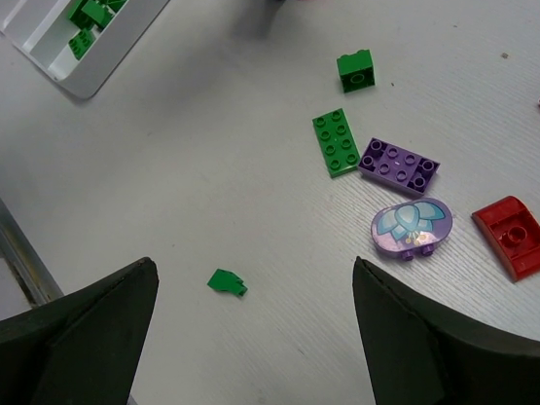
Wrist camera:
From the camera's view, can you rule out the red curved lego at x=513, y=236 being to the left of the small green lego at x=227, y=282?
yes
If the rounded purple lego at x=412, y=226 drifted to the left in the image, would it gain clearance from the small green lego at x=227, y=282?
no
